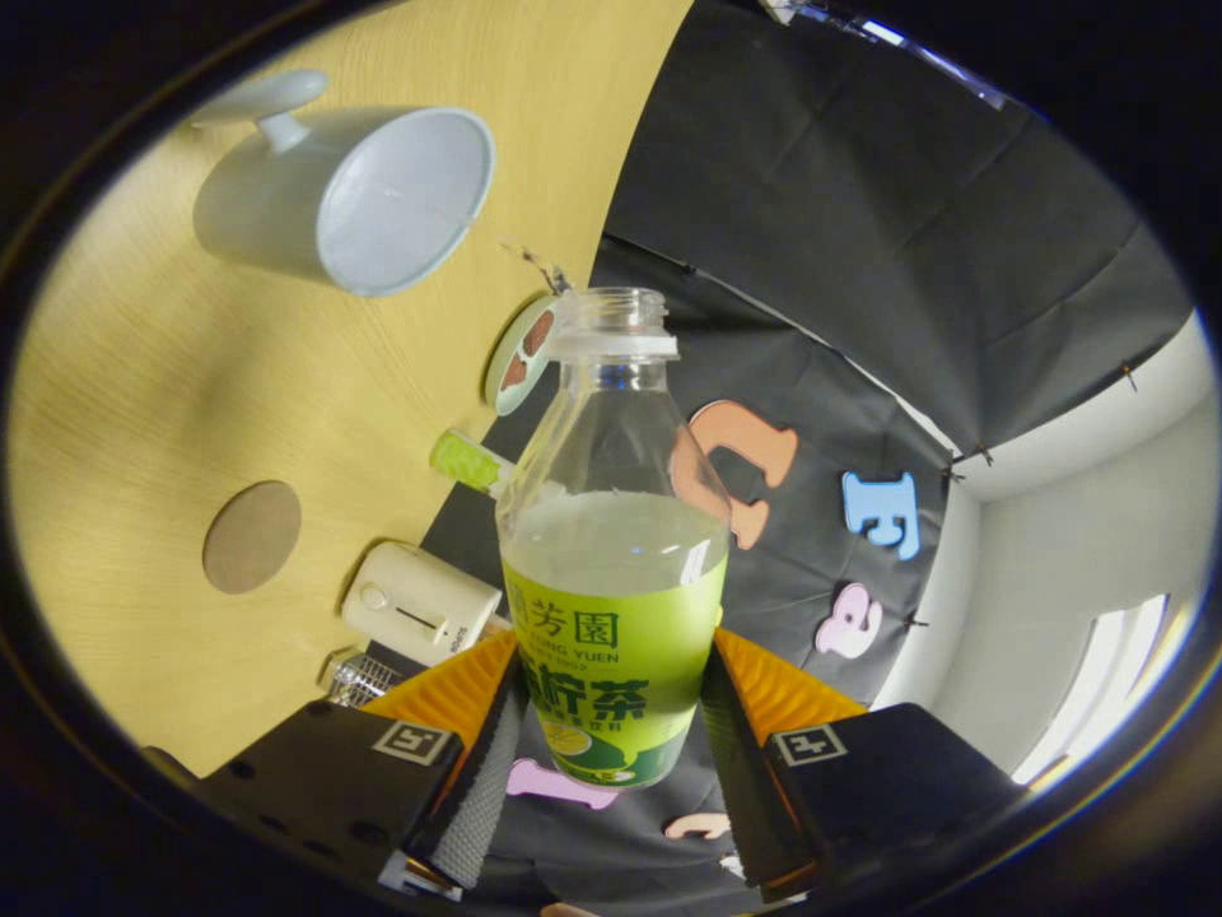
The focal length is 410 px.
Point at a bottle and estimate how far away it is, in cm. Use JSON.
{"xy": [611, 507], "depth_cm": 9.2}
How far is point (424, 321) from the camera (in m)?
0.351
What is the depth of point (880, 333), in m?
0.841
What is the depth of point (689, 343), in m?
0.837
